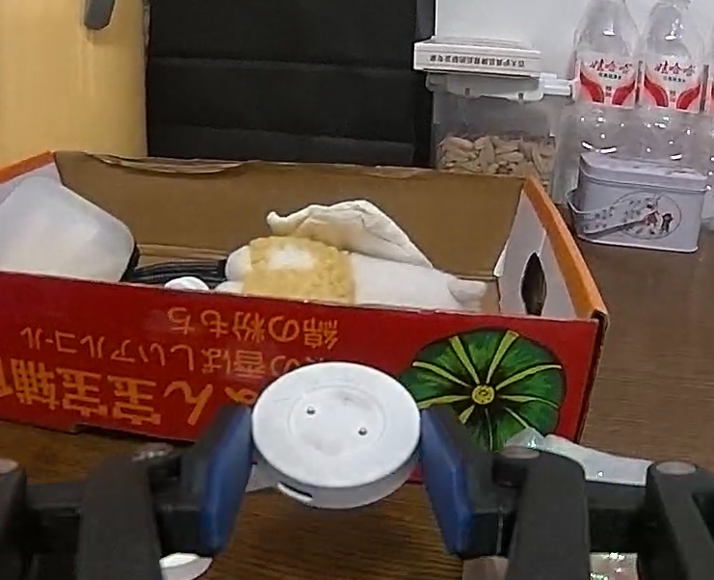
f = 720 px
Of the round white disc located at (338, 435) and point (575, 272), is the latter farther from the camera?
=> yes
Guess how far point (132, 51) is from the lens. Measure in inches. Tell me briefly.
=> Close to 20.9 inches.
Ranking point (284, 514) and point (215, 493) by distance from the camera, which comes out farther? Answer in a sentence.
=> Point (284, 514) is deeper.
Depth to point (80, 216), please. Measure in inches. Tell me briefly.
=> About 12.2 inches from the camera.
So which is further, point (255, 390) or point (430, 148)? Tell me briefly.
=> Probably point (430, 148).
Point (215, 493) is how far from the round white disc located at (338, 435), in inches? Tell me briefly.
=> Best guess: 1.8 inches.
